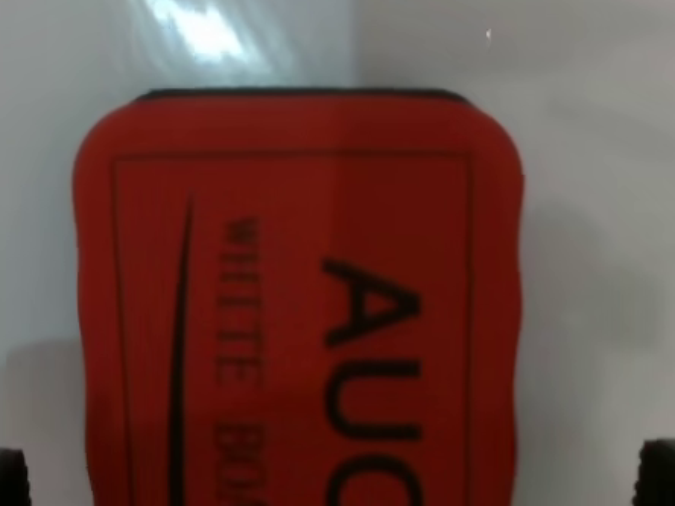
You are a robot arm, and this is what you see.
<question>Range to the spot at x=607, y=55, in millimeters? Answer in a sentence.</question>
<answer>The spot at x=607, y=55 has a depth from the camera of 129 mm.</answer>
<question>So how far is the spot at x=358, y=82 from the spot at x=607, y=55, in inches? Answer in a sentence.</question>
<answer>The distance of the spot at x=358, y=82 from the spot at x=607, y=55 is about 1.3 in.</answer>
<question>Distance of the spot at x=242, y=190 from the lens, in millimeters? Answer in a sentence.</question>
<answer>Along the camera's viewing axis, the spot at x=242, y=190 is 110 mm out.</answer>
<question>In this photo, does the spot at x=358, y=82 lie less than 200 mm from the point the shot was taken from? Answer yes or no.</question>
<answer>yes</answer>
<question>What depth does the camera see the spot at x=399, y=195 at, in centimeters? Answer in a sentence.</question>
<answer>Relative to the camera, the spot at x=399, y=195 sits at a depth of 11.0 cm.</answer>
